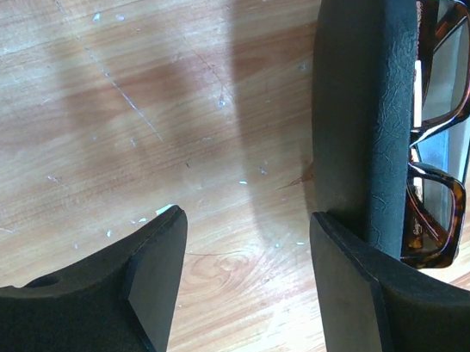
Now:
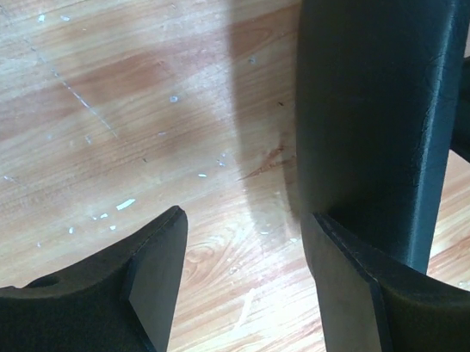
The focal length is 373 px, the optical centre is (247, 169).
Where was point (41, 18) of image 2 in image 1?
[97, 17]
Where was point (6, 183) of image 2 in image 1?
[49, 183]
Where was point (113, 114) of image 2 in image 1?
[159, 116]
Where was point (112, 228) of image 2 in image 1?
hidden
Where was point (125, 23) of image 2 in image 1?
[179, 24]
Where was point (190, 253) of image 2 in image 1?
[224, 261]
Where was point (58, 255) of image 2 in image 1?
hidden
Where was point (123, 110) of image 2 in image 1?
[170, 113]
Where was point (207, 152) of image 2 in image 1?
[249, 159]
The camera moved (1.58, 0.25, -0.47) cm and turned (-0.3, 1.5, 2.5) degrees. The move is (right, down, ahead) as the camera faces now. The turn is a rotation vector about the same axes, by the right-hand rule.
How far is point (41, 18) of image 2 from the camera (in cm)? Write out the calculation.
Same point in image 1: (97, 17)
Lens distortion: small
Corrected for the turn = (97, 17) rotated by (0.3, -1.5, -2.5) degrees = (79, 20)
Disparity in x = 79 - 41 = 38 px
Pixels from centre = 79 - 247 = -168 px
Depth = (focal length * move right - pixels from centre * move ahead) / disparity = (373 * 1.58 - (-168) * (-0.47)) / 38 = (589.34 - 78.96) / 38 = 510.38 / 38 = 13.4 cm
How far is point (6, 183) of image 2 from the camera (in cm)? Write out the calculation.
Same point in image 1: (49, 183)
Lens distortion: small
Corrected for the turn = (49, 183) rotated by (0.3, -1.5, -2.5) degrees = (37, 190)
Disparity in x = 37 - 6 = 31 px
Pixels from centre = 37 - 247 = -210 px
Depth = (focal length * move right - pixels from centre * move ahead) / disparity = (373 * 1.58 - (-210) * (-0.47)) / 31 = (589.34 - 98.7) / 31 = 490.64 / 31 = 15.8 cm
